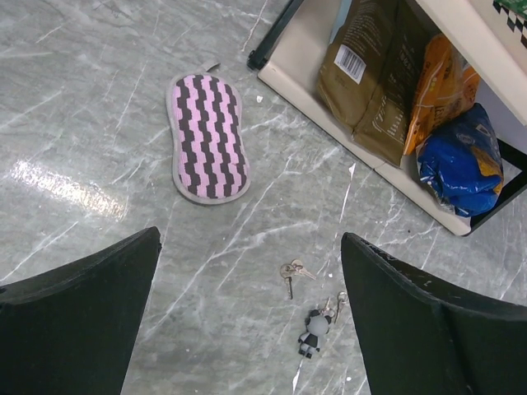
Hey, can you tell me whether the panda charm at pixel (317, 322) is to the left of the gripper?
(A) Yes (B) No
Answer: (B)
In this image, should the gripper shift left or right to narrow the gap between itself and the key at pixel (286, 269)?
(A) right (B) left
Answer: (A)
